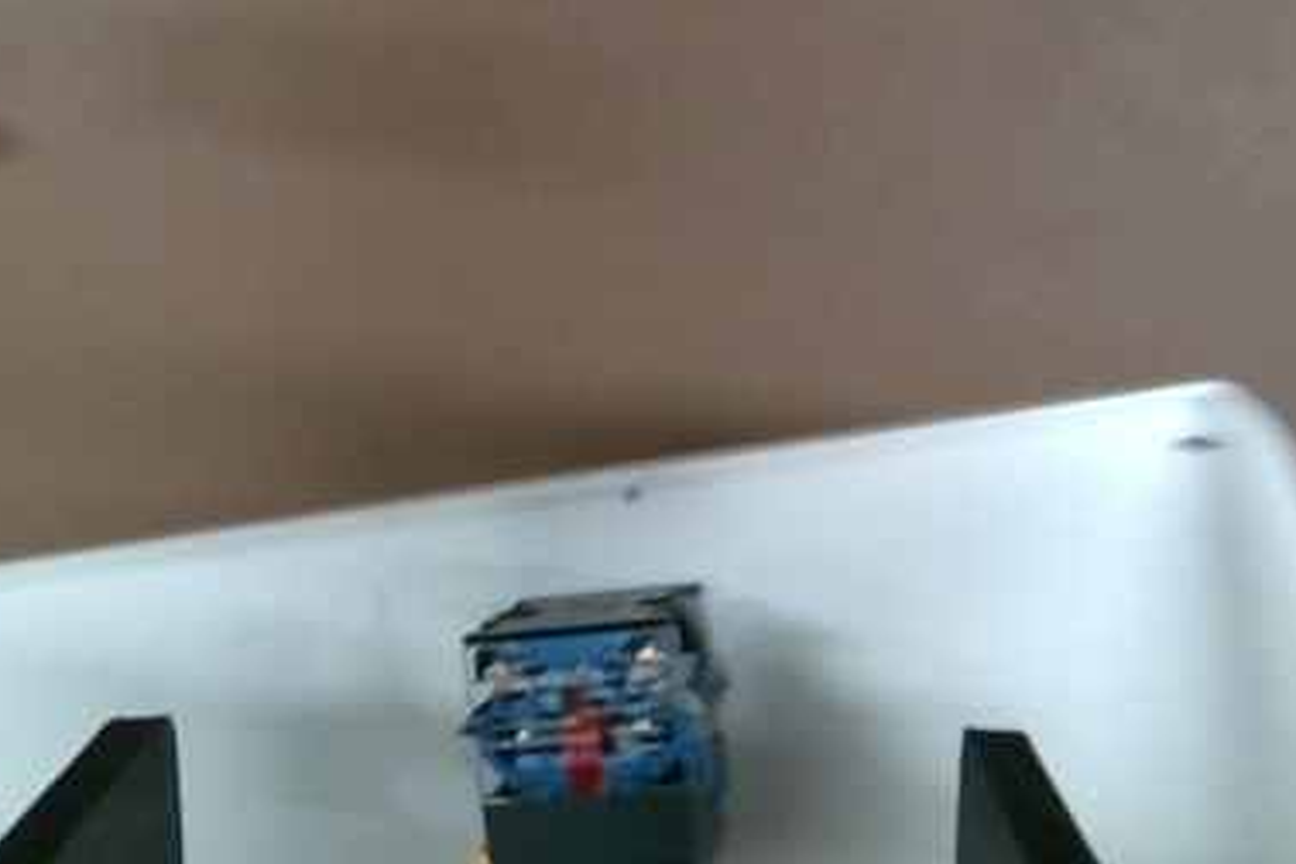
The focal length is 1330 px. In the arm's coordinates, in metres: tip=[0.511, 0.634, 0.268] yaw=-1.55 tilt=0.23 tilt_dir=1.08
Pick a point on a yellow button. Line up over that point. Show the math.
Yellow button: at (594, 759)
Spot straight below the gripper: (643, 661)
Offset right in the picture ≈ -0.006 m
Offset up in the picture ≈ -0.013 m
Picture right, in the arm's axes = (cos(yaw), sin(yaw)) = (cos(-1.55), sin(-1.55)) = (0.021, -1.000)
Picture up, in the arm's axes = (-sin(yaw), cos(yaw)) = (1.000, 0.021)
Move = offset right * picture right + offset up * picture up = -0.006 * (0.021, -1.000) + (-0.013) * (1.000, 0.021) = (-0.013, 0.006) m
New position = tip + move = (0.511, 0.634) + (-0.013, 0.006) = (0.498, 0.640) m
Length of the move = sqrt((-0.013)^2 + 0.006^2) = 0.014 m
Lined up before the move (within 0.02 m)? 0.014 < 0.02, so yes
